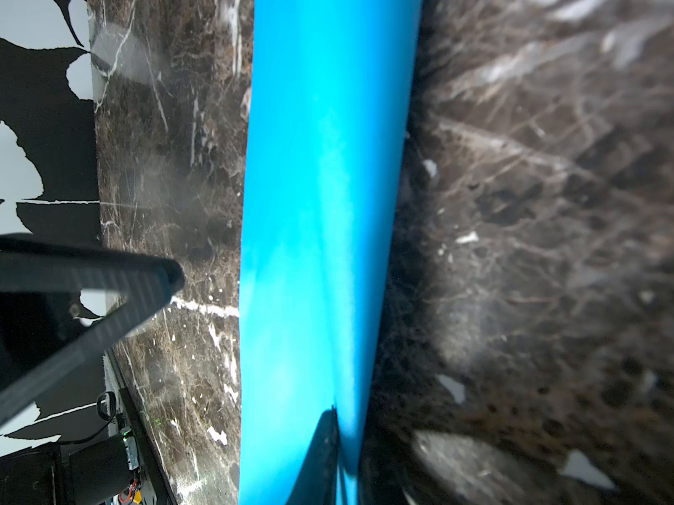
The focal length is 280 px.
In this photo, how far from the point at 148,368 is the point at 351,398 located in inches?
12.56

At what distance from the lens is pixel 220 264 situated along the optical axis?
0.549 ft

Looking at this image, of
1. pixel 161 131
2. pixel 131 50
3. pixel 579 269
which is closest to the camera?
pixel 579 269

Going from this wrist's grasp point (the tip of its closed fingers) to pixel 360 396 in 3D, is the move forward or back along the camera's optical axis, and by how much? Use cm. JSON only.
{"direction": "back", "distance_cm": 1.7}

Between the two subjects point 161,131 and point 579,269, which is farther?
point 161,131

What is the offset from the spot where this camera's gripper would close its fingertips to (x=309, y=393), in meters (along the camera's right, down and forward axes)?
(-0.014, -0.003, 0.013)

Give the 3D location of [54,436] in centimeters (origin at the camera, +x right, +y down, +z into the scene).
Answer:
(-52.8, 32.1, 53.8)

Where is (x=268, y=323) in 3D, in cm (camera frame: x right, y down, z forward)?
(-2.9, 2.9, 12.2)

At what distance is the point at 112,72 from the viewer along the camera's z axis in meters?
0.332

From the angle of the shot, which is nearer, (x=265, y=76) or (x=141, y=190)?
(x=265, y=76)

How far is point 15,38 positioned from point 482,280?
0.664 meters

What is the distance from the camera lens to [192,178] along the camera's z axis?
0.619ft

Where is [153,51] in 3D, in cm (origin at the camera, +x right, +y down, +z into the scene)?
(-14.2, -14.5, 22.6)

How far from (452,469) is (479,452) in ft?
0.035

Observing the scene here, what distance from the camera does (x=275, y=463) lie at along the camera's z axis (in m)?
0.127

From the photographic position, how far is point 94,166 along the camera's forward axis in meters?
0.497

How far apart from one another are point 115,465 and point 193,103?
39.8cm

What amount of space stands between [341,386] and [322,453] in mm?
15

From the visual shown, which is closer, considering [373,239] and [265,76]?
[373,239]

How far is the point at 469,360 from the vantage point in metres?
0.070

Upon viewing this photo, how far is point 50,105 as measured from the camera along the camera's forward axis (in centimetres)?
45.1

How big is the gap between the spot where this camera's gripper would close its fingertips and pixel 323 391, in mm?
12

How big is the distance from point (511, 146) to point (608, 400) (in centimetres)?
5.1

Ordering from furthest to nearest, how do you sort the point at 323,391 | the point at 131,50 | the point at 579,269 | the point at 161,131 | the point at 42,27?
1. the point at 42,27
2. the point at 131,50
3. the point at 161,131
4. the point at 323,391
5. the point at 579,269

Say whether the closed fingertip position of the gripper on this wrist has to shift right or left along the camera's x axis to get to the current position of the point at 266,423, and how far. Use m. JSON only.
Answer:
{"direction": "left", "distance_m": 0.035}

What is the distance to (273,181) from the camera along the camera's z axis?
0.114m

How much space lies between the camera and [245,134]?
0.456 ft
